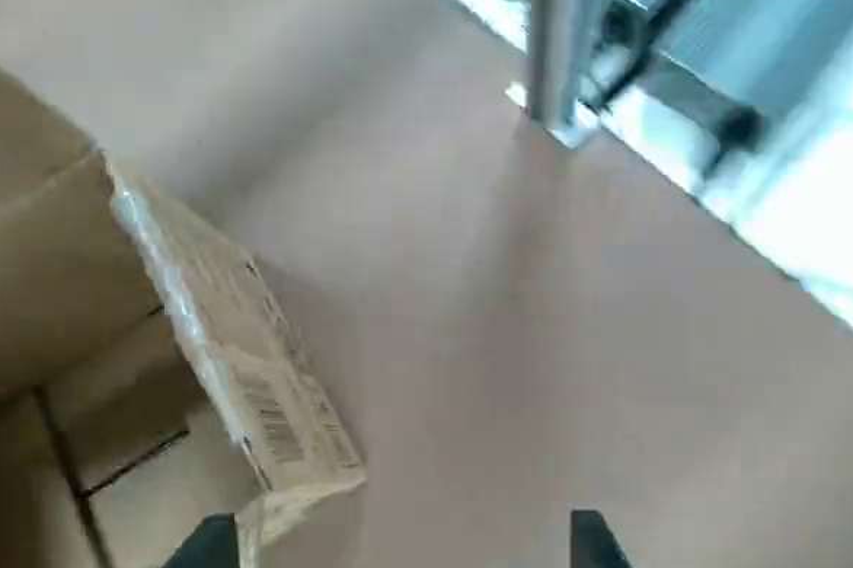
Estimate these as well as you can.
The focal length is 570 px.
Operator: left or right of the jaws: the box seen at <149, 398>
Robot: left
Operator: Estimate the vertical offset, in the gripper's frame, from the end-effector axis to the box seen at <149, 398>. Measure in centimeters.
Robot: 5.7 centimeters down
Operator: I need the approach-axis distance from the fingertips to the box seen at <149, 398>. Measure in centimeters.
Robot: 33.8 centimeters
